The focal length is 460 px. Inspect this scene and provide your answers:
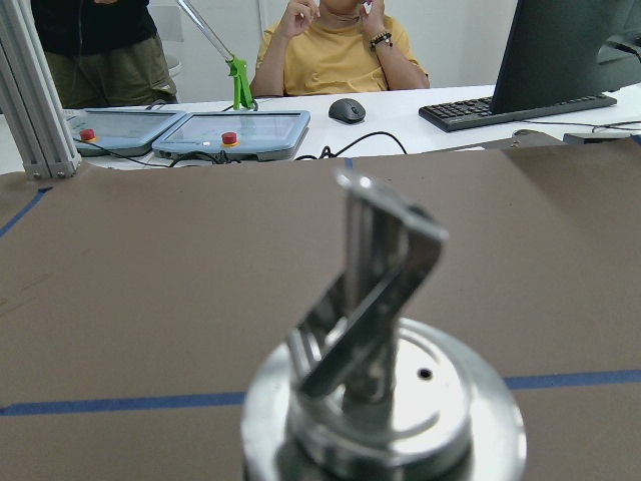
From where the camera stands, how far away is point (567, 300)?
38.0 centimetres

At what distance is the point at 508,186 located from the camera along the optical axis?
0.554m

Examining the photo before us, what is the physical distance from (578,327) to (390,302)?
255 mm

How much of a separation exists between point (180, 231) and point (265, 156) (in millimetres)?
413

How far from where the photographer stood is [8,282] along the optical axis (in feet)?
1.444

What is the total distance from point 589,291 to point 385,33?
47.32 inches

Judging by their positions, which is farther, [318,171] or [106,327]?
[318,171]

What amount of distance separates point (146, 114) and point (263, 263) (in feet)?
2.700

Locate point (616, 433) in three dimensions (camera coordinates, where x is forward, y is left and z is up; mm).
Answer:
(279, -178, -118)

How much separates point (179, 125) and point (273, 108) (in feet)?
0.874

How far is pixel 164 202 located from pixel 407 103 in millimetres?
798

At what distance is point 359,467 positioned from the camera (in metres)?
0.174

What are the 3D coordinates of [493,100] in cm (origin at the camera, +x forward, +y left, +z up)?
(66.6, -24.7, 19.9)

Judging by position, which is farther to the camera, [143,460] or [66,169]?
[66,169]

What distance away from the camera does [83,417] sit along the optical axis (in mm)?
307

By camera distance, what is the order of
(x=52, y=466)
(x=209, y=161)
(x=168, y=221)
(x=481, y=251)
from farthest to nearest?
(x=209, y=161) > (x=168, y=221) > (x=481, y=251) > (x=52, y=466)

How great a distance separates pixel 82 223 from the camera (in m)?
0.529

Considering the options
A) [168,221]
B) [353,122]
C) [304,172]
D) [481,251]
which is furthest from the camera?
[353,122]

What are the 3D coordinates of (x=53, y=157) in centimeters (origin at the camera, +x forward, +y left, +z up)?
(60.8, 35.2, 10.7)

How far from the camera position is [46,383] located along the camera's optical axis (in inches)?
13.12

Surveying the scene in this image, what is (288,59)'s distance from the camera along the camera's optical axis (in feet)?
4.686

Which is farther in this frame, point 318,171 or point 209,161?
point 209,161

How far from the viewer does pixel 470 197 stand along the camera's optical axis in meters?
0.535
